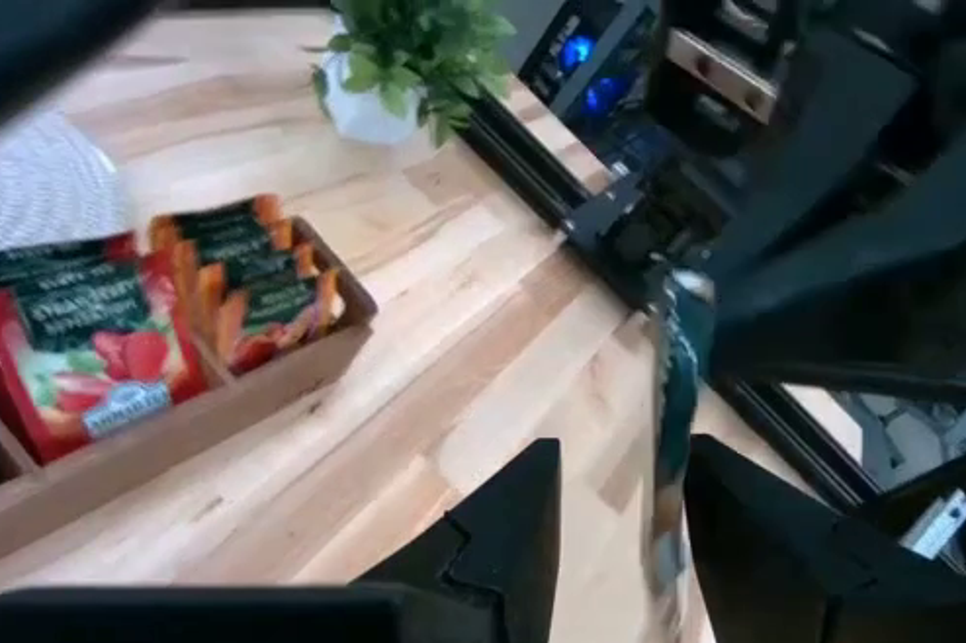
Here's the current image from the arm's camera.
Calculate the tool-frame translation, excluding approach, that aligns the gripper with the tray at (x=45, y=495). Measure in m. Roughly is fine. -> Left: 0.20 m, down: 0.07 m.
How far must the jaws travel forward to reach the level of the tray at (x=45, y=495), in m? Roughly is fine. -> 0.09 m.
